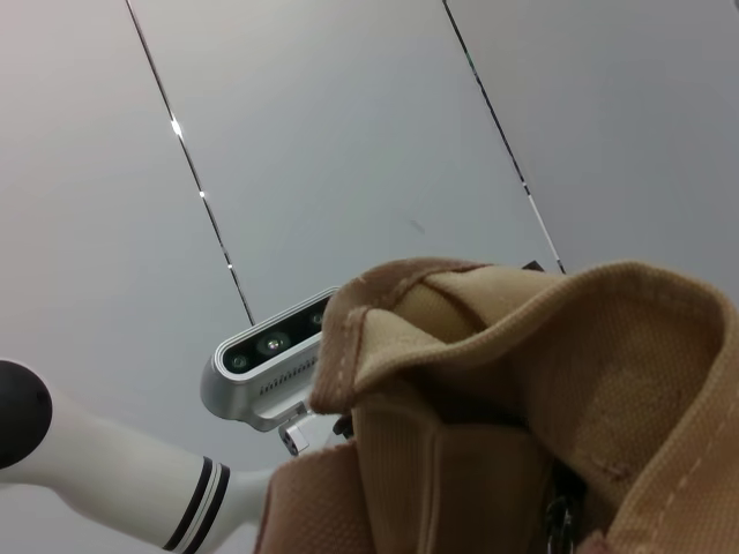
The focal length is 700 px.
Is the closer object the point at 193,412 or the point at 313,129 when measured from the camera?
the point at 193,412

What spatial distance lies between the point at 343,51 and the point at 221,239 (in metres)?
0.32

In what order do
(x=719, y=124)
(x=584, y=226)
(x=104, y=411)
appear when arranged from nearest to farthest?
1. (x=719, y=124)
2. (x=104, y=411)
3. (x=584, y=226)

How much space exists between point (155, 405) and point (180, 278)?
14.6 cm

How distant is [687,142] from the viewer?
680mm

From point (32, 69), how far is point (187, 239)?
0.27 metres

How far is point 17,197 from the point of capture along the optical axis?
0.78 meters

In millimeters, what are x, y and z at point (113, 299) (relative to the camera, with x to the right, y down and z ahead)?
(-292, 23, 781)

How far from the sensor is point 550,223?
94.1 cm

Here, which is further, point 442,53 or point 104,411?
point 442,53

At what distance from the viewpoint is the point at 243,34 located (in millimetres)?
919

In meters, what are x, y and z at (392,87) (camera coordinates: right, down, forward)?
(0.020, -0.262, 0.956)

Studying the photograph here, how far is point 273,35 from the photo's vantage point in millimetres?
930

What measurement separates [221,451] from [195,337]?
13.0 centimetres

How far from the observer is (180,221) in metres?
0.83

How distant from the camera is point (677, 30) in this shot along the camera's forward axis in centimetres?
64.7

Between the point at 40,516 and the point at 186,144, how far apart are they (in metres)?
0.44

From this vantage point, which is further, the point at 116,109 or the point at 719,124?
the point at 116,109

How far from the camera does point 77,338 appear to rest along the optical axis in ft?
2.49

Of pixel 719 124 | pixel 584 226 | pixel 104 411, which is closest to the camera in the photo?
pixel 719 124

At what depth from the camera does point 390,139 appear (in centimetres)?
93.4

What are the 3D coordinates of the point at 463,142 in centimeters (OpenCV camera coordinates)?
(11.9, -18.7, 96.2)

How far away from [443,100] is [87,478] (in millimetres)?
740
